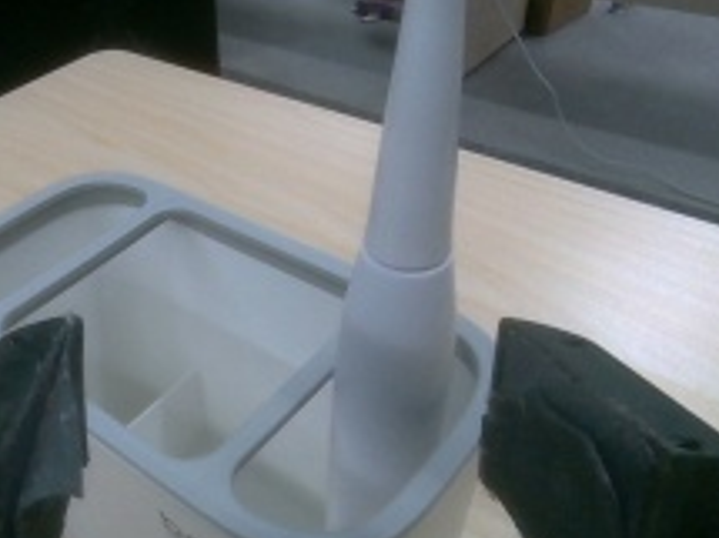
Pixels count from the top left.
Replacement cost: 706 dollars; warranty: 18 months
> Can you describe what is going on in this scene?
A white holder with a grey rim and several compartments sits on a light wood-grain table, and a smooth, pale handle-like object stands upright in one of its sections. Two dark gripper fingers reach in on either side of the view. Behind the table is a grey floor with a thin cable.
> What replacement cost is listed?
706 dollars
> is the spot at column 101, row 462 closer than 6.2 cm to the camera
no
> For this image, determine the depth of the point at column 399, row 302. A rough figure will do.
13 cm
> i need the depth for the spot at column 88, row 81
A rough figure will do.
52 cm
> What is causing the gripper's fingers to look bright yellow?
The gripper's fingers are not yellow; they are dark, nearly black.
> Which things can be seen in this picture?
A compartmented holder, an upright pale handle-like object, a light wood-grain table, two dark gripper fingers, a grey floor and a thin cable.
